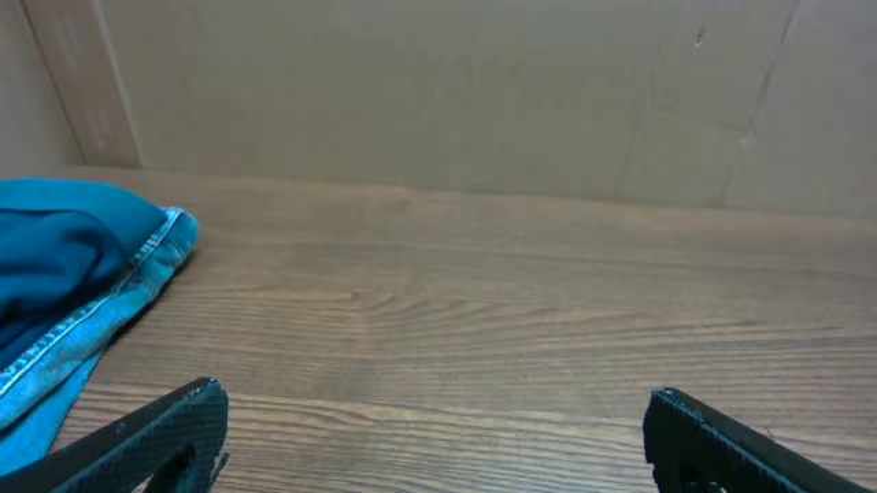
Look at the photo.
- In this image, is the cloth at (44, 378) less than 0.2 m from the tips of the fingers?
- No.
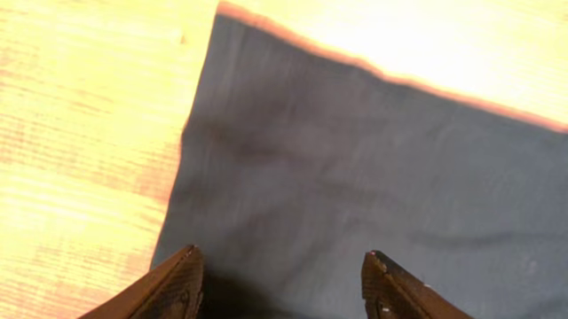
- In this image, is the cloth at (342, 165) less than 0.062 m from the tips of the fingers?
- No.
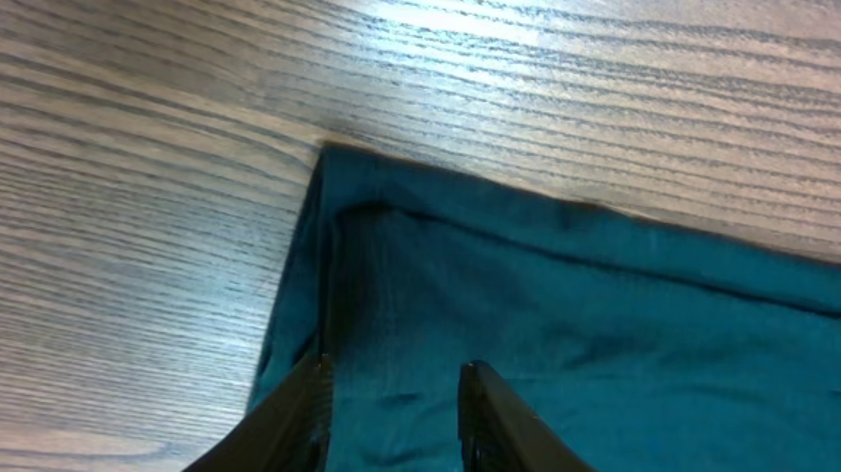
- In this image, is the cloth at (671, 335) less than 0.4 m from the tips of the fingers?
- Yes.
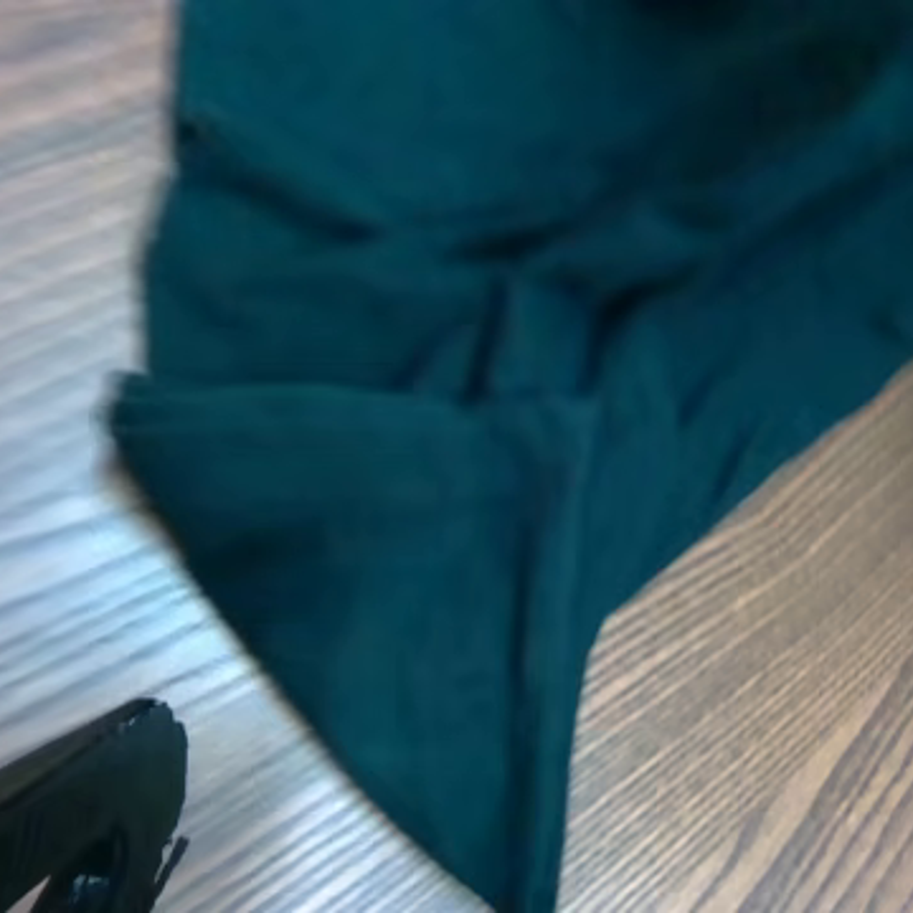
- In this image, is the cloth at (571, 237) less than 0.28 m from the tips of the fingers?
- Yes.
